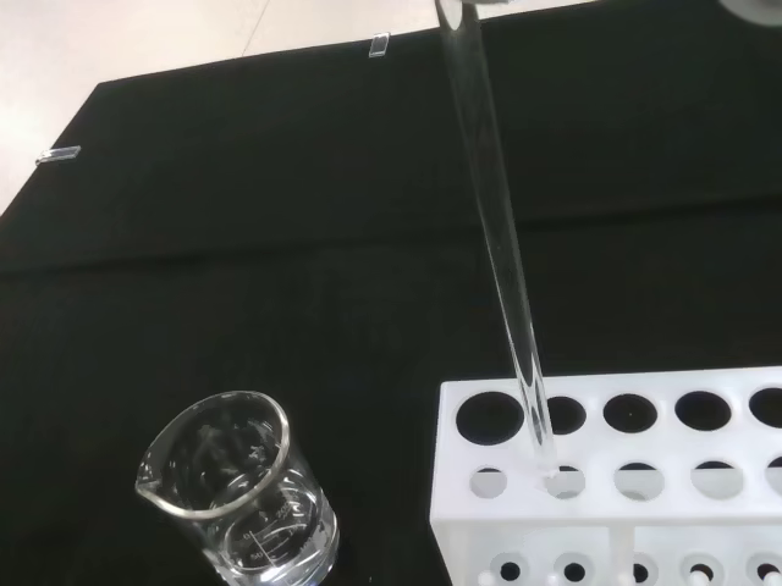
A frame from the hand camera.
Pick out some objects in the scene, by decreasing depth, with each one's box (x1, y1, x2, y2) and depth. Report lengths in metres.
clear plastic clip: [369, 33, 390, 59], 0.812 m
clear plastic clip: [35, 145, 81, 165], 0.797 m
clear glass beaker: [136, 392, 338, 586], 0.387 m
white test tube rack: [430, 367, 782, 586], 0.295 m

